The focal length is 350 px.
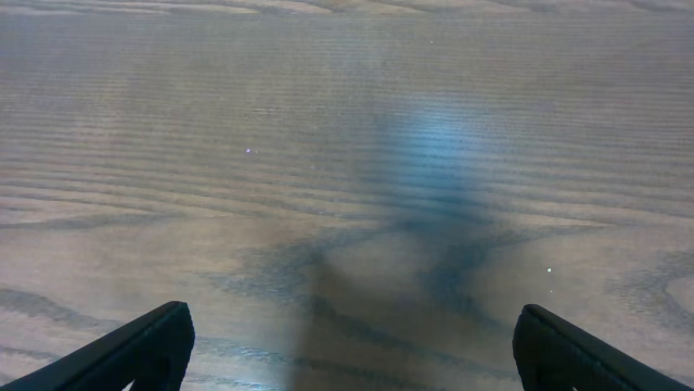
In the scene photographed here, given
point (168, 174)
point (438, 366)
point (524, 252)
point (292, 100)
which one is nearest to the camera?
point (438, 366)

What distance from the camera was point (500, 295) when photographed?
0.622ft

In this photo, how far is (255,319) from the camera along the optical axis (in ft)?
0.625

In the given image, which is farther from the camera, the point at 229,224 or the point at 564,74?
the point at 564,74

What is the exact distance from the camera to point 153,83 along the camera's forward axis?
0.866 feet

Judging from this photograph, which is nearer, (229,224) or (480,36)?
(229,224)

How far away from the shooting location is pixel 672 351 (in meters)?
0.175

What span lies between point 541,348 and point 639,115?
0.230 meters

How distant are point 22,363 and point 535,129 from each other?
1.083 ft

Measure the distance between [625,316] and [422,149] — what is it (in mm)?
143

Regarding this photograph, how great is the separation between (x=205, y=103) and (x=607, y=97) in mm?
282

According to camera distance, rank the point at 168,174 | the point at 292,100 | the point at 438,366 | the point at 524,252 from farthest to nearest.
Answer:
the point at 292,100, the point at 168,174, the point at 524,252, the point at 438,366

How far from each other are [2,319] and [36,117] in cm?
14.3

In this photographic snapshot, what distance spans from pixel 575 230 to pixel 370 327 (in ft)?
0.428

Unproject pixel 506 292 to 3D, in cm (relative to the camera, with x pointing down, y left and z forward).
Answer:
(5.2, -8.5, 19.0)

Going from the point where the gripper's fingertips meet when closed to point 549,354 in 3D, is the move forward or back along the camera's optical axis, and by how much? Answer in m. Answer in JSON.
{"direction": "back", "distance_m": 0.017}

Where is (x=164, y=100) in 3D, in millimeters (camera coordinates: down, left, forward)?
(-70, 136, 256)

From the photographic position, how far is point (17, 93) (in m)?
0.267

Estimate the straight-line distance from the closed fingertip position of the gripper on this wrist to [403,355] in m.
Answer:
0.101

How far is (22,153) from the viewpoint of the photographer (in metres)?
0.243

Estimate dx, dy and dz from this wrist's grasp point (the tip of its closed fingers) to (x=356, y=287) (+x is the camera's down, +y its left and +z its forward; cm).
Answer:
(1.7, -0.4, 10.0)

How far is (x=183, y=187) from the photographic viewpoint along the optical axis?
226mm

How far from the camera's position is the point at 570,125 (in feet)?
0.761

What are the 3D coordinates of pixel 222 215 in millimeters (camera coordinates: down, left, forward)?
(12, 78, 217)

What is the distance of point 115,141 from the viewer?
0.243 m

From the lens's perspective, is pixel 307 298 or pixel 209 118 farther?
pixel 209 118

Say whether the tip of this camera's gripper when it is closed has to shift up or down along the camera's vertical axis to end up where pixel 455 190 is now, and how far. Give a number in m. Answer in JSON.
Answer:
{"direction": "up", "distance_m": 0.037}
